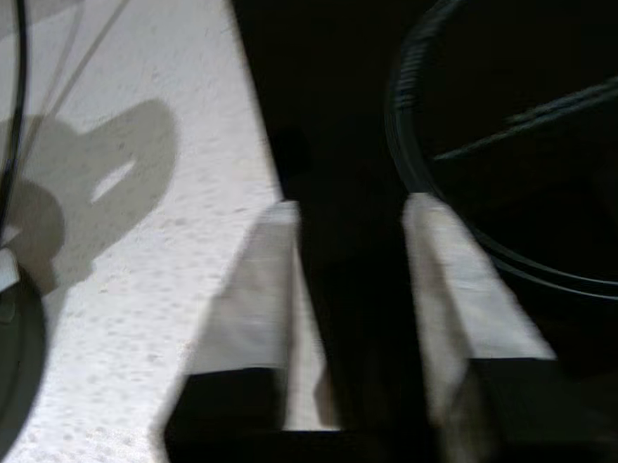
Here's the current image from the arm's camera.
<question>From the surface at (574, 109), how far is the surface at (571, 152)? Report lengths in cm. Just the number.</question>
<answer>2.3</answer>
<question>I'd like the distance from the camera to the surface at (526, 271). Report lengths in cm. Just the number.</question>
<answer>18.6</answer>
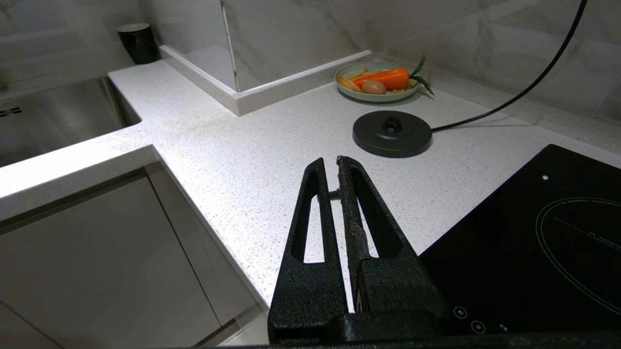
<question>From the surface at (418, 188), how far is the surface at (189, 19)? Report lengths in cm. Just the number.</question>
<answer>59.8</answer>
<question>I'd like the distance from the camera to the surface at (503, 57). Report lengths in cm. Just the number.</question>
<answer>59.6</answer>
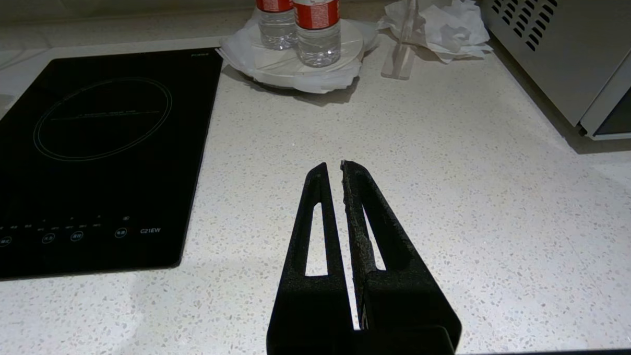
<question>From the surface at (331, 23), how far is the surface at (140, 114)? Report lengths in cm. Just the number.</question>
<answer>30.1</answer>
<question>I'd like the distance from the camera to the surface at (457, 152). Report lengths in cm. Just the number.</question>
<answer>42.0</answer>
